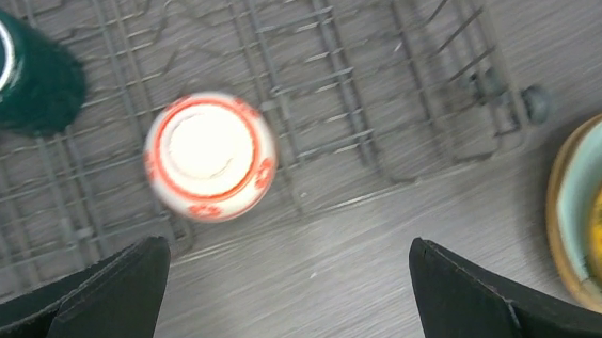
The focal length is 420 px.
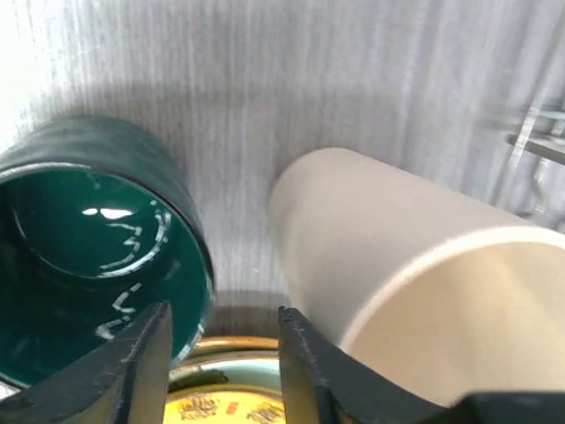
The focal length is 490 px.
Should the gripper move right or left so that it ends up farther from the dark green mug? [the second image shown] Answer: right
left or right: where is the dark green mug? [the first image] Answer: left
